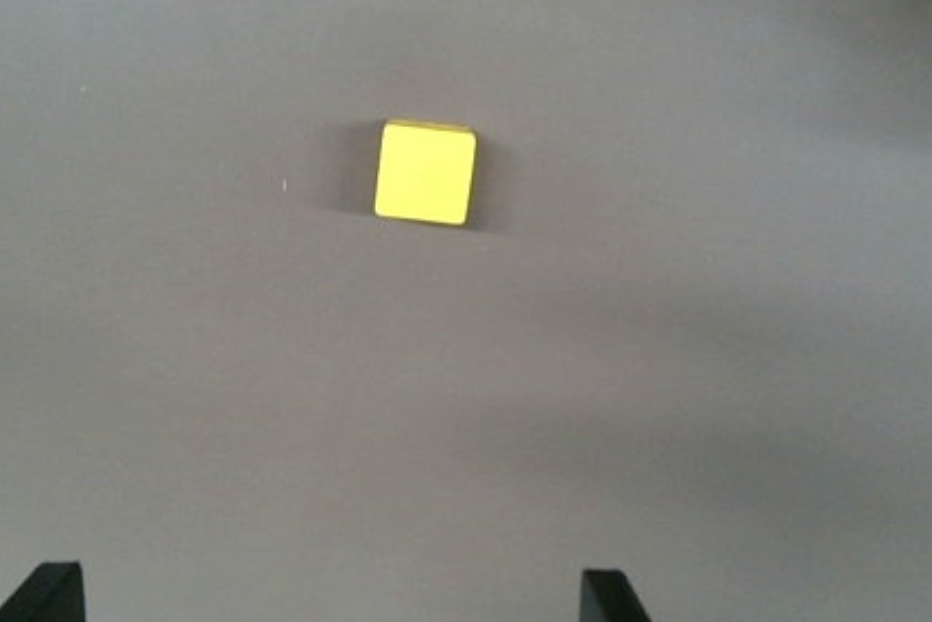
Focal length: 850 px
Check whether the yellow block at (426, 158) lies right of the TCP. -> yes
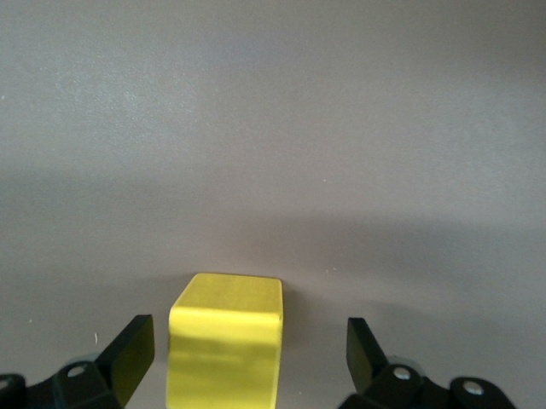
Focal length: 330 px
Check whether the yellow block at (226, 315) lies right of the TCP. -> no
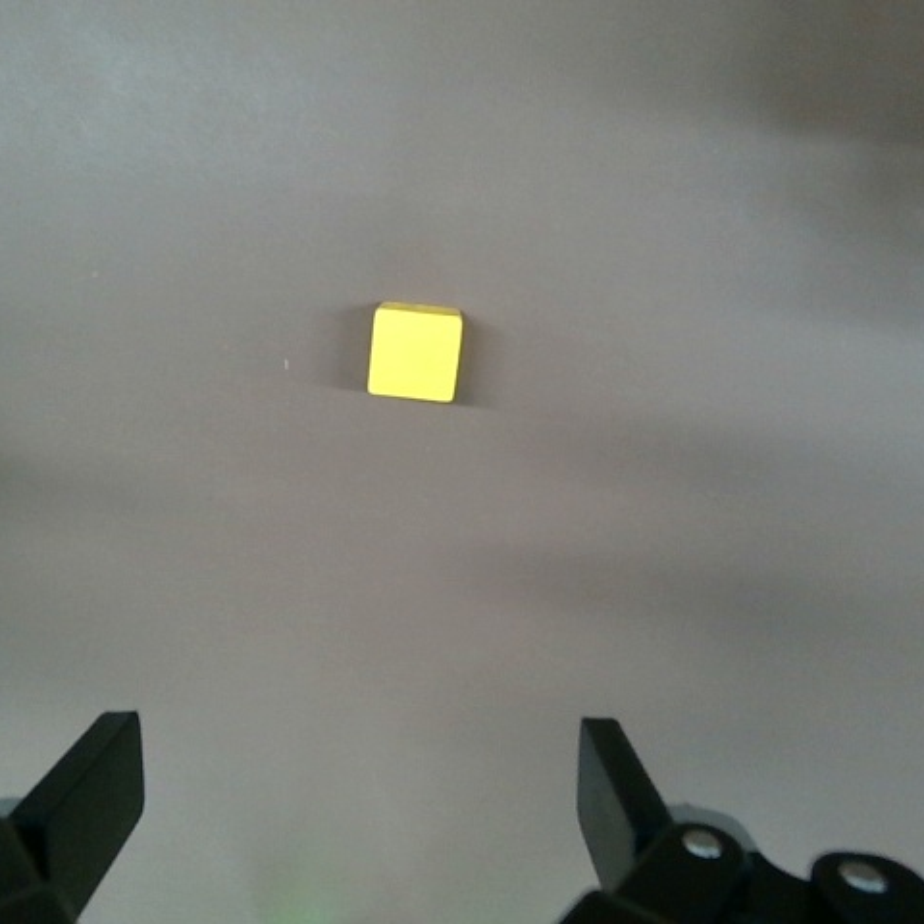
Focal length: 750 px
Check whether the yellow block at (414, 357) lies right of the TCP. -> yes
